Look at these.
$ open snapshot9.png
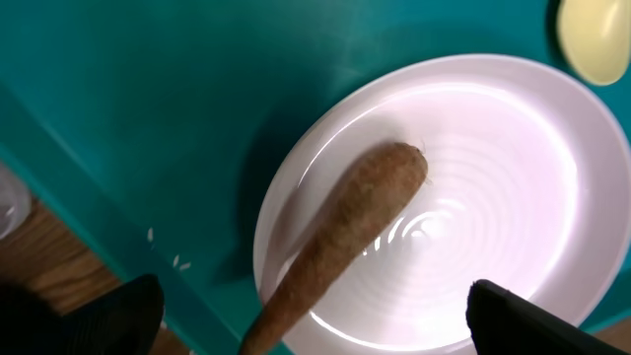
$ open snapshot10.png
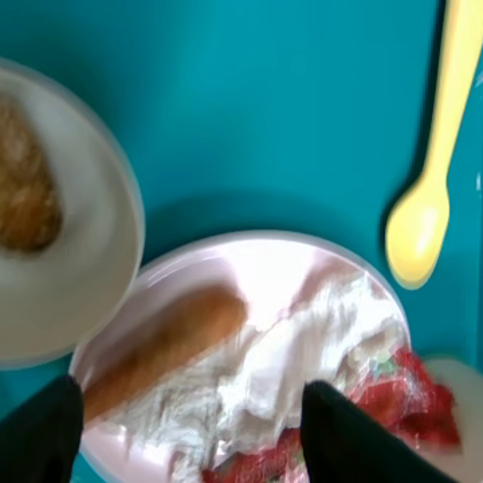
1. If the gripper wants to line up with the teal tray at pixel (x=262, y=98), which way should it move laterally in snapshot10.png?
Right
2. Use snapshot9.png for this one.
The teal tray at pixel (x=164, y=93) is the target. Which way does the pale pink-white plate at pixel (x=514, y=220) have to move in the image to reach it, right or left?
Left
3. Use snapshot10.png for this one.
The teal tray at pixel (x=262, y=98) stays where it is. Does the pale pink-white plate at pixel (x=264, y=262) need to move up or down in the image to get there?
Up
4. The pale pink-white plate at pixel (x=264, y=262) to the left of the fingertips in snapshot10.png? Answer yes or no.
No
